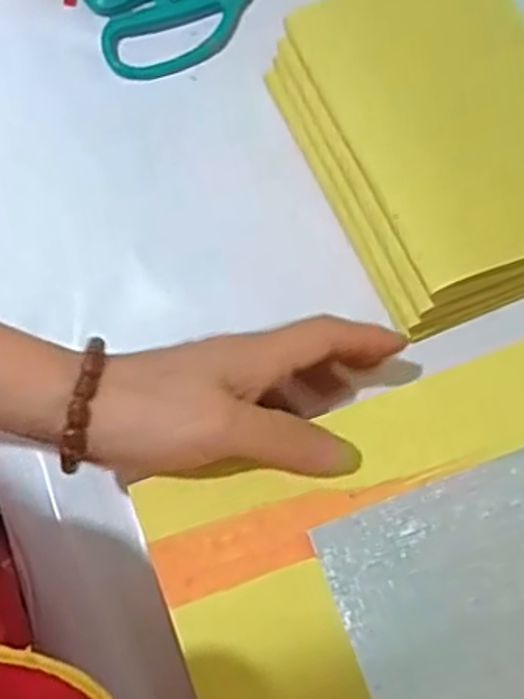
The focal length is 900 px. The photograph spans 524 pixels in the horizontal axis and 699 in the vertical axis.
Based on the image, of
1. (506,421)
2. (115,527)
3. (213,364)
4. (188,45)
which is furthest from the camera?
(188,45)

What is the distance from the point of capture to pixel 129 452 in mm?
335

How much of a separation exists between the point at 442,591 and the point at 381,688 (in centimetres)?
4.4

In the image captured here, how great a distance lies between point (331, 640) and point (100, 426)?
0.123 meters

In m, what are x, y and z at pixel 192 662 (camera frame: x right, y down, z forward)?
(-0.027, 0.120, 0.347)

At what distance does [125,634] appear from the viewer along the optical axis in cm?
40.4

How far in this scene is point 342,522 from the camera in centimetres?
36.3

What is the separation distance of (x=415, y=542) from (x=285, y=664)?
0.228ft

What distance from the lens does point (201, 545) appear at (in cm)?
35.8

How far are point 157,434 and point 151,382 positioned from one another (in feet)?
0.064

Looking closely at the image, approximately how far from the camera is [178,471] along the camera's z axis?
35.2 cm

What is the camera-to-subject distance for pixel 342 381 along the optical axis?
1.351ft

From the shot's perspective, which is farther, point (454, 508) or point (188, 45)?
point (188, 45)

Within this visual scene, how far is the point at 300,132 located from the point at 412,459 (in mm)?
173

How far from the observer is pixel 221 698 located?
1.132 ft

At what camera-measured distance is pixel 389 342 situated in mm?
385

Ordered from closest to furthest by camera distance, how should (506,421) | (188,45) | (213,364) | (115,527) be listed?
(213,364) < (506,421) < (115,527) < (188,45)

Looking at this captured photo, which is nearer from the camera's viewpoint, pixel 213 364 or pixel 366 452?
pixel 213 364

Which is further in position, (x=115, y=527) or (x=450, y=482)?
(x=115, y=527)

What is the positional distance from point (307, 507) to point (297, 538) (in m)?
0.013

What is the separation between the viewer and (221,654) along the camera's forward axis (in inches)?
13.73

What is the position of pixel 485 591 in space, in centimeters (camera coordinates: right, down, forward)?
(8.7, 9.4, 36.0)

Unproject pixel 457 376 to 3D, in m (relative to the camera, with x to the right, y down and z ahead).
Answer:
(0.081, 0.011, 0.378)
